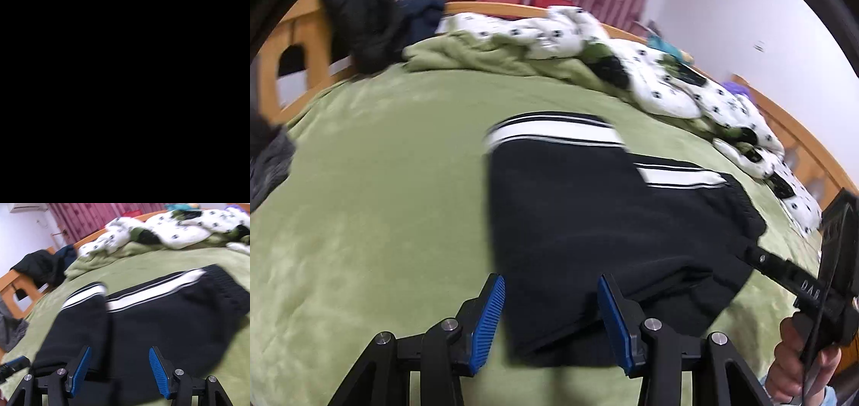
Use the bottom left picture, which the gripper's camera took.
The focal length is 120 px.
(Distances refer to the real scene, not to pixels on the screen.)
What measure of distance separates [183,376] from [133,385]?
9.7 cm

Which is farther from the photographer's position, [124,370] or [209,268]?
[209,268]

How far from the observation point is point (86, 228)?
1.980 meters

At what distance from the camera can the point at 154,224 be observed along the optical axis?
60.6cm

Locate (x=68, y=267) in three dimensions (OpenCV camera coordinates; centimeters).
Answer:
(-51.4, -35.2, 97.7)

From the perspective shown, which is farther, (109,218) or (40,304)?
(109,218)

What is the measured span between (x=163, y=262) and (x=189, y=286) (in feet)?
0.914

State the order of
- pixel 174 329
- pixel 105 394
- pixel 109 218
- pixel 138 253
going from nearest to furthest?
pixel 105 394
pixel 174 329
pixel 138 253
pixel 109 218

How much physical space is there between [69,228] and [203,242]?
2505mm

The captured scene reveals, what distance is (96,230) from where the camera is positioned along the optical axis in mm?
2011

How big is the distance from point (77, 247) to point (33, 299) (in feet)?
2.026

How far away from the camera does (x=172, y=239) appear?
518 mm

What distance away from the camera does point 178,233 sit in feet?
1.650

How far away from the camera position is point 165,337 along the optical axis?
0.182 meters

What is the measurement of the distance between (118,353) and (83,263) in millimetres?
770

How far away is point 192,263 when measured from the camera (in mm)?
378

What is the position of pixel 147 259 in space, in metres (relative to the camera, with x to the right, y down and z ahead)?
(0.110, -0.228, 0.563)

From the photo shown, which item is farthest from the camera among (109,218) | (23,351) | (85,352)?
(109,218)

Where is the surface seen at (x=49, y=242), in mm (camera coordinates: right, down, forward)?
(-1438, -1275, 1766)

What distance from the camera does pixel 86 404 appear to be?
118 mm

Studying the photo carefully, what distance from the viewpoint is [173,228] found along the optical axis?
0.530m

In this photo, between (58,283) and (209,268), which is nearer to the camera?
(209,268)

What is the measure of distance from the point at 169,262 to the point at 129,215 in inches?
75.93
